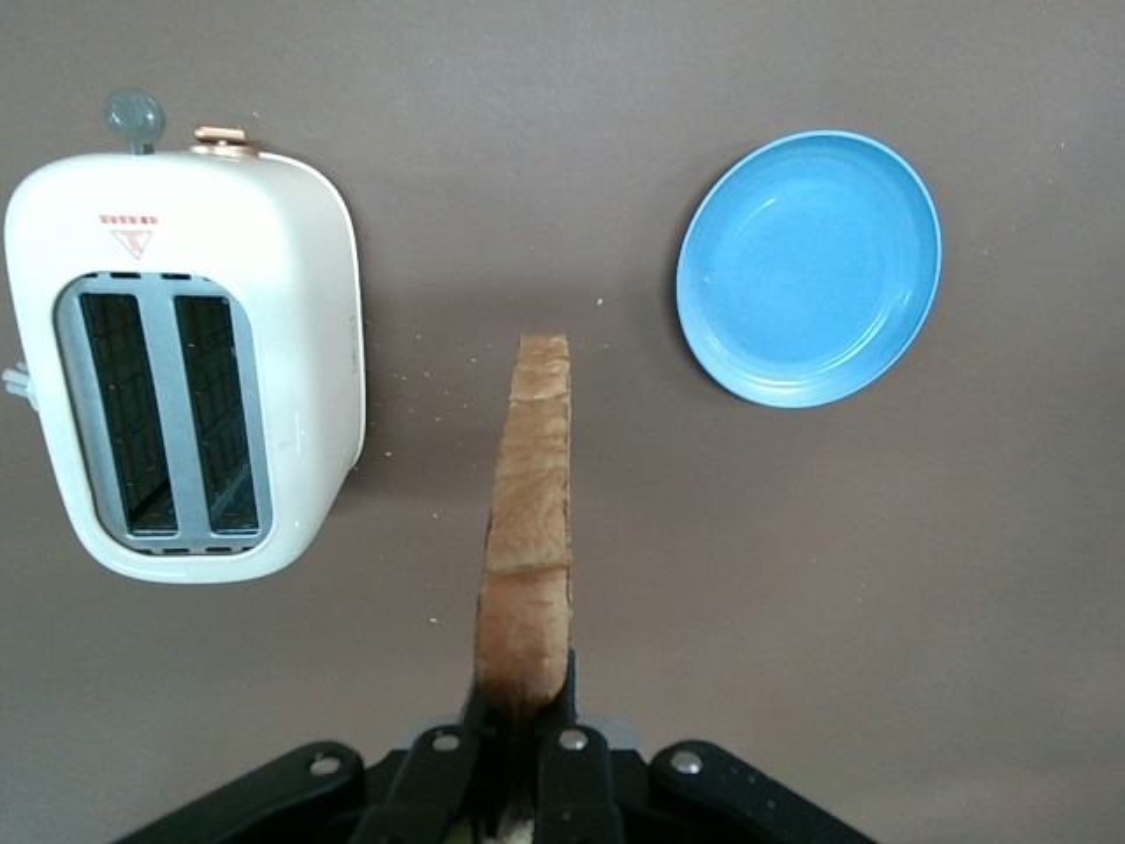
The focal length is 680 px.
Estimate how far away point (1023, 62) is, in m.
0.480
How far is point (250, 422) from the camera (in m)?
0.342
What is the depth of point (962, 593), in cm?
64.5
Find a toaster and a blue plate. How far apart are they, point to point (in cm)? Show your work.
Toaster: pixel (185, 282), depth ≈ 31.7 cm
Blue plate: pixel (811, 255), depth ≈ 50.6 cm
Offset across the image ≈ 36.6 cm
Depth offset = 50.6 - 31.7 = 18.9 cm
Straight-line distance = sqrt(offset across the image^2 + depth offset^2) = sqrt(36.6^2 + 18.9^2) = 41.2 cm
